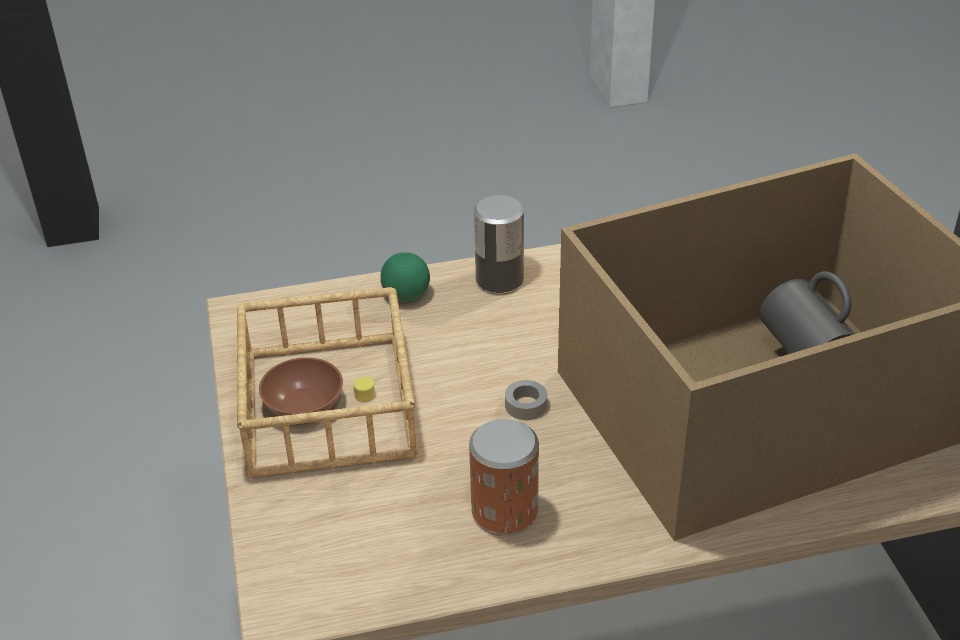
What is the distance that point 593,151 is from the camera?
11.500ft

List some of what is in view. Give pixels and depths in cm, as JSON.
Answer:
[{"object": "mug", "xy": [805, 313], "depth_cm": 148.4}, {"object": "bowl", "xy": [301, 386], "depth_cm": 155.4}]

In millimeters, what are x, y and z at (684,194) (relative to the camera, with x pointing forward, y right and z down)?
(3329, 544, -334)

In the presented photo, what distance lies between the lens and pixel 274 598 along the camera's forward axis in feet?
4.289

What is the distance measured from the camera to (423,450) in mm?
1471

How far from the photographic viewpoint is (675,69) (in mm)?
3865

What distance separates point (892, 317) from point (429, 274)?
0.593m

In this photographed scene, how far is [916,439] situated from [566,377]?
0.414 metres

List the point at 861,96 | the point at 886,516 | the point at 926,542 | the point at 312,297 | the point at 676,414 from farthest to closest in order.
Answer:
the point at 861,96, the point at 926,542, the point at 312,297, the point at 886,516, the point at 676,414

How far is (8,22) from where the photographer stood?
281.9 cm

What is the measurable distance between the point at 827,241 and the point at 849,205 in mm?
60

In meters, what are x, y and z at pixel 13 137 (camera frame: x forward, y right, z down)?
(3.630, -1.353, -0.529)

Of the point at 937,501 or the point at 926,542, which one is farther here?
the point at 926,542

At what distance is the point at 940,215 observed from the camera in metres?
3.230

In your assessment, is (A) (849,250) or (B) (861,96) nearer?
(A) (849,250)

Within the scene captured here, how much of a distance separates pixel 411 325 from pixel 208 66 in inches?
100.32

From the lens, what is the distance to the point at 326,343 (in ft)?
5.272

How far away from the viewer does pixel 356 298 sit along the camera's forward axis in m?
1.566
